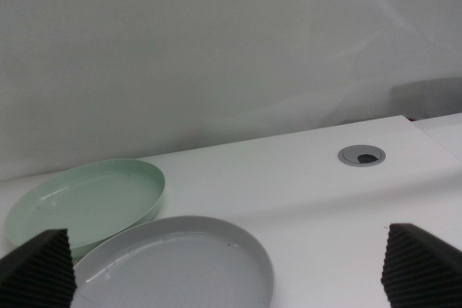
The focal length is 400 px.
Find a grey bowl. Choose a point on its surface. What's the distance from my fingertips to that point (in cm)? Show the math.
Where the fingertips would meet: at (237, 254), depth ≈ 11.9 cm
Grey bowl: at (171, 268), depth ≈ 37.2 cm
Forward = object depth - fingertip depth = 37.2 - 11.9 = 25.3 cm
Right of the fingertips ≈ -4.7 cm
Down from the fingertips ≈ 8.0 cm
Total distance = √(forward² + right² + down²) = √(25.3² + (-4.7)² + 8.0²) = 26.9 cm
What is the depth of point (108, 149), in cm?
60.9
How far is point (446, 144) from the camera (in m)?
0.55
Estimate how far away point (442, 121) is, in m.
0.61
